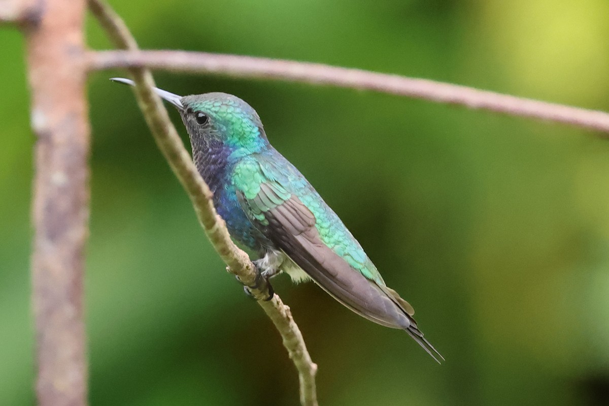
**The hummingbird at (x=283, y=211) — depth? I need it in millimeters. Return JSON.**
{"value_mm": 223}

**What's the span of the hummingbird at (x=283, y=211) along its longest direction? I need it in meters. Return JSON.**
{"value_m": 0.098}

